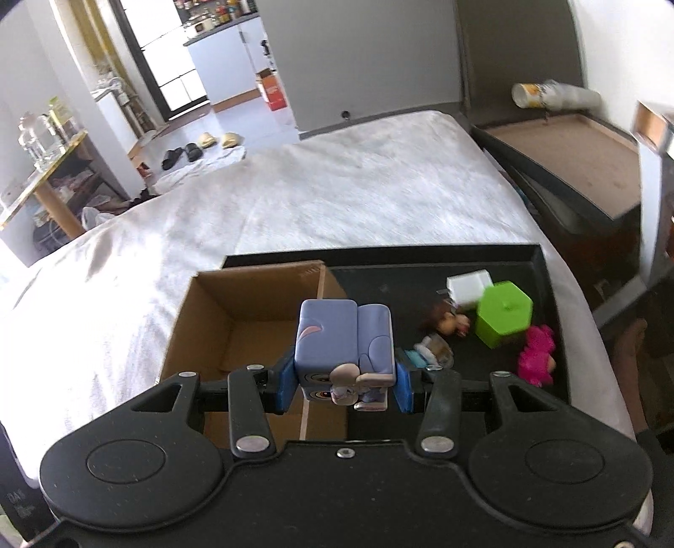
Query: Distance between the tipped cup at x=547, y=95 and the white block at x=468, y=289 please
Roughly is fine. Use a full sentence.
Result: Going straight from the tipped cup at x=547, y=95 to the white block at x=468, y=289 covers 612 millimetres.
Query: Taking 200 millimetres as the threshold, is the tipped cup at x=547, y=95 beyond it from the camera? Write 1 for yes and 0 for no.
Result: 1
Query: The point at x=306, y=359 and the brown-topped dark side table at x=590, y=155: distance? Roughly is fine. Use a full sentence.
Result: From the point at x=306, y=359 to the brown-topped dark side table at x=590, y=155 it is 710 millimetres.
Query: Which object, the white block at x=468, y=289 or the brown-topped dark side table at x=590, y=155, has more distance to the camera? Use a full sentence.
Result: Of the white block at x=468, y=289 and the brown-topped dark side table at x=590, y=155, the one farther from the camera is the brown-topped dark side table.
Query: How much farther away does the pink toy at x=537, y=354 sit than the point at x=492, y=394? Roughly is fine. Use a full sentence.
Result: Subtracting the depth of the point at x=492, y=394 from that of the pink toy at x=537, y=354 gives 174 millimetres.
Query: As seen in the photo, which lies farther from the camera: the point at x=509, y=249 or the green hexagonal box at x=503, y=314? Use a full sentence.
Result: Of the point at x=509, y=249 and the green hexagonal box at x=503, y=314, the one sitting further away is the point at x=509, y=249.
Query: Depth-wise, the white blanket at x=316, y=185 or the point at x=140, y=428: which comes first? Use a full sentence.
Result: In this photo, of the white blanket at x=316, y=185 and the point at x=140, y=428, the one closer to the camera is the point at x=140, y=428.
